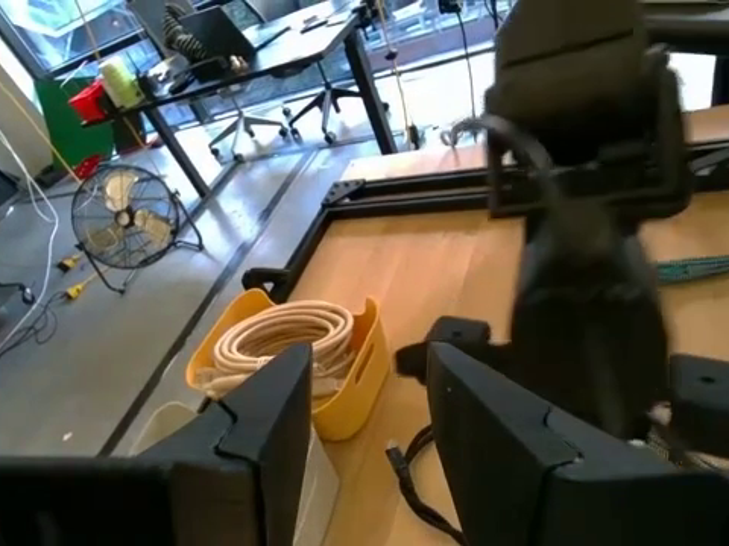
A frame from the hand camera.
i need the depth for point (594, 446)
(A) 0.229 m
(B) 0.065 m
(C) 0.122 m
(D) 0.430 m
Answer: (B) 0.065 m
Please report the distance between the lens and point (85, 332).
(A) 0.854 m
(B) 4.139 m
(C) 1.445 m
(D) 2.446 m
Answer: (D) 2.446 m
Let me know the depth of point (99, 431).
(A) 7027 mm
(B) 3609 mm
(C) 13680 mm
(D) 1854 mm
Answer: (D) 1854 mm
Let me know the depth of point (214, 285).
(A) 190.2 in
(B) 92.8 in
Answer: (B) 92.8 in
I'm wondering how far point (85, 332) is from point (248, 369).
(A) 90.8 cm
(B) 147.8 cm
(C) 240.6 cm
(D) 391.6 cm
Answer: (C) 240.6 cm
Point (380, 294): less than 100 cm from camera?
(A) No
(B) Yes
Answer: (B) Yes
